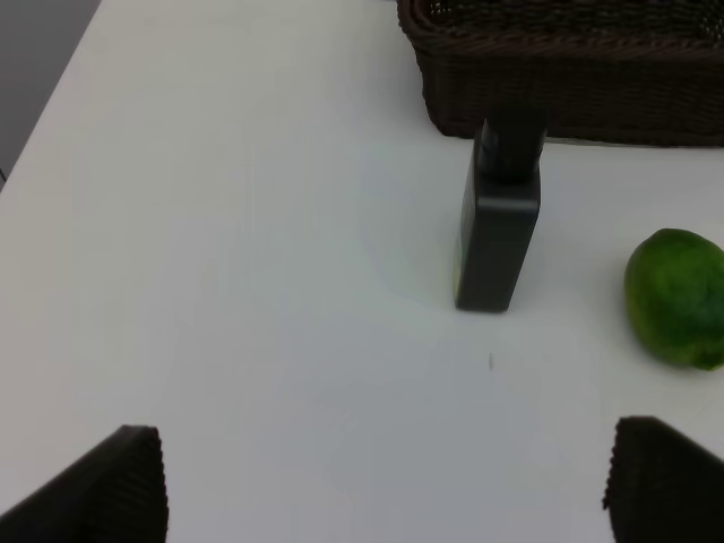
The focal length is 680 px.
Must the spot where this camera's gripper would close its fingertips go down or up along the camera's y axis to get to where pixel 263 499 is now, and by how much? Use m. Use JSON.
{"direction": "down", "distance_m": 0.088}

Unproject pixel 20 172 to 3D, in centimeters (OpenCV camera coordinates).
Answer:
(-24.5, -7.3, 49.1)

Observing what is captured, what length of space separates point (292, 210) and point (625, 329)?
232 mm

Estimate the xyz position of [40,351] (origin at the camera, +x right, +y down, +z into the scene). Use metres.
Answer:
(-0.193, 0.045, 0.409)

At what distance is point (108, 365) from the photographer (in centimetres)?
40.5

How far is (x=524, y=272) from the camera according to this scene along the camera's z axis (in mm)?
454

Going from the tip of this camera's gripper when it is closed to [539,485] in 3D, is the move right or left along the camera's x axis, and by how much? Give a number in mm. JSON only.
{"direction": "right", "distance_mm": 89}

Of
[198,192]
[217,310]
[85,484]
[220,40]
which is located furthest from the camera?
[220,40]

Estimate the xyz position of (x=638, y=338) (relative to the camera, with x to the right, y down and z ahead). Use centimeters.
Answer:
(16.7, 3.9, 42.6)

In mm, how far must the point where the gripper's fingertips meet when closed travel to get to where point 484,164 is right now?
254

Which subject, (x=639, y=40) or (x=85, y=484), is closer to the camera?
(x=85, y=484)

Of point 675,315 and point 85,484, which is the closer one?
point 85,484

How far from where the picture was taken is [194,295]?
435 millimetres

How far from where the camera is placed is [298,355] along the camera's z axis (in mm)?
413

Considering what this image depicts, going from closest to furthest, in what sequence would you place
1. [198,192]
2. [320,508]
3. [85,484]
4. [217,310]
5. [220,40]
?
[85,484], [320,508], [217,310], [198,192], [220,40]

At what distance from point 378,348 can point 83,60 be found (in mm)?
356

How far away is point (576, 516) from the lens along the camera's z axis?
36.2cm

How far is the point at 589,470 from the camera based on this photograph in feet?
1.237

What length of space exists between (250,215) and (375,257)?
0.303ft

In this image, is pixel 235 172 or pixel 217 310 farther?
pixel 235 172

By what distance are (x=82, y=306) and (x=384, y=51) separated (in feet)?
1.053

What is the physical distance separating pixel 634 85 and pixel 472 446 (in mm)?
266

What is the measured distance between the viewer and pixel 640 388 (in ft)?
1.333

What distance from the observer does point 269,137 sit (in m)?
0.519

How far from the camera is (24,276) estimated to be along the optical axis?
1.441 ft

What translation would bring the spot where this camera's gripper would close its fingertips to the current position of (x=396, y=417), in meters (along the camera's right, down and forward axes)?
(0.013, 0.051, 0.268)

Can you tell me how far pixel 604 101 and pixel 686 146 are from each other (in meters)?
0.091
